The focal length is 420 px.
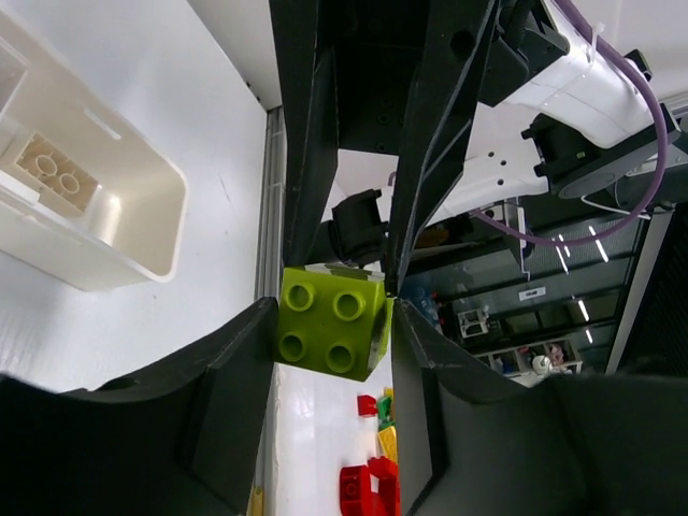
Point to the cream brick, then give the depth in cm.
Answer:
(51, 173), 25.7 cm

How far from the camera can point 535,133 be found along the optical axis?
459 mm

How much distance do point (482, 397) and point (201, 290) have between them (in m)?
0.37

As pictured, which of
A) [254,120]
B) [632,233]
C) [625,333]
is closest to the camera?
[254,120]

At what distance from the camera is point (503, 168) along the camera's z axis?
0.47m

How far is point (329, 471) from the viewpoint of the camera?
530mm

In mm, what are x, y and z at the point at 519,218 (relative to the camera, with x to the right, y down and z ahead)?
(321, -79, 770)

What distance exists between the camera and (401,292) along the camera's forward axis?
4.66 meters

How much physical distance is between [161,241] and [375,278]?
8.29 inches

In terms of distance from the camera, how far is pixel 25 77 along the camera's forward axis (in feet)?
0.79

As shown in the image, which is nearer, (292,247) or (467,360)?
(467,360)

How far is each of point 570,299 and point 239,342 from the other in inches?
210.51

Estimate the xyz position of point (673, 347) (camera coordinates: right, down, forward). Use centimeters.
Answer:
(308.9, 80.5, 391.6)

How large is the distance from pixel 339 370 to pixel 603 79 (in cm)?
32.0

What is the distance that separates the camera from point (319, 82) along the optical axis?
145 millimetres

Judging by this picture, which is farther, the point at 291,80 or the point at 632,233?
the point at 632,233

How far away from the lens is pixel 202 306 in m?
0.39

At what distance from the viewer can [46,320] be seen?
25.1 centimetres
